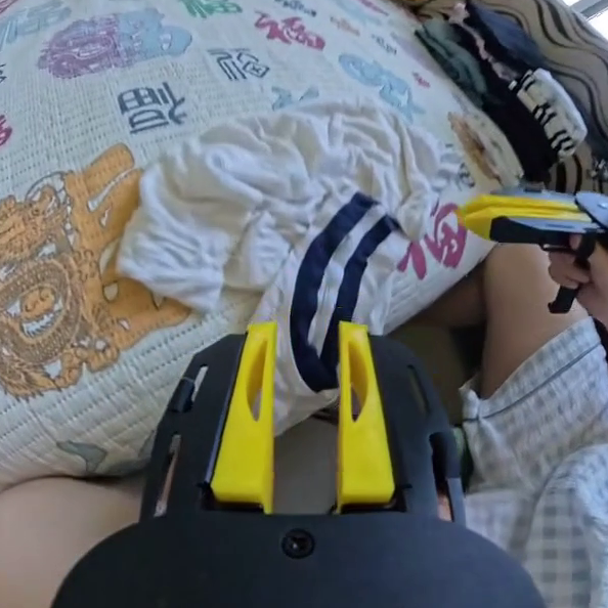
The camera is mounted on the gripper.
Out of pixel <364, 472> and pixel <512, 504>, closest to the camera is pixel <364, 472>.
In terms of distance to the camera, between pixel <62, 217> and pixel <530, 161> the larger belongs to pixel <530, 161>.
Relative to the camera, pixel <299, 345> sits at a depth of 25.4cm.
